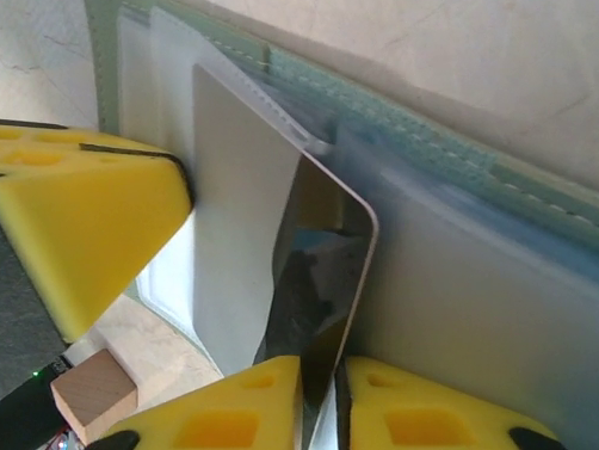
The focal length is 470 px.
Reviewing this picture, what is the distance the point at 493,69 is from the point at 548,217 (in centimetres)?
2.0

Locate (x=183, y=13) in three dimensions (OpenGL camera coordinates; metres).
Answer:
(-0.023, 0.042, -0.092)

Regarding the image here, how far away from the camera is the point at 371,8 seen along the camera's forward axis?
0.067m

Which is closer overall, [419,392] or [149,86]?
[419,392]

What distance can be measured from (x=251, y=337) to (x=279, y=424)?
0.052 meters

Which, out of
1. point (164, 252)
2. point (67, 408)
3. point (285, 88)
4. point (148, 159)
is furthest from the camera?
point (67, 408)

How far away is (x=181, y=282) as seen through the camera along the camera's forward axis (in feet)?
0.453

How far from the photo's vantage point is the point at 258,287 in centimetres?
10.6

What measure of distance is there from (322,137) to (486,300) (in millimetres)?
35

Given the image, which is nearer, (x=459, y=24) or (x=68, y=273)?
(x=459, y=24)

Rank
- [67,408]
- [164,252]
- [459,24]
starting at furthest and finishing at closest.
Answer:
[67,408]
[164,252]
[459,24]

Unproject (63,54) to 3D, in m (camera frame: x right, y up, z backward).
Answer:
(-0.071, 0.052, -0.141)

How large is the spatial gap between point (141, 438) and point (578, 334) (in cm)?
5.9

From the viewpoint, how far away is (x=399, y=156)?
0.069 m

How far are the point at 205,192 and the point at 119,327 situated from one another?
142 millimetres

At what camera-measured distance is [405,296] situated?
78 mm

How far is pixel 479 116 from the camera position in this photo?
0.063m

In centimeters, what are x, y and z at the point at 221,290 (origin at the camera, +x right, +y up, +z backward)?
(-2.0, -1.6, -12.0)

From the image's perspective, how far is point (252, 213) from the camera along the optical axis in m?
0.097

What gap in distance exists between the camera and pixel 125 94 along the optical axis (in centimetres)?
11.9

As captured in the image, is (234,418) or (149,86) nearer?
(234,418)

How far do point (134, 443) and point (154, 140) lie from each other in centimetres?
7.5

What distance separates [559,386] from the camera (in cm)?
6.5
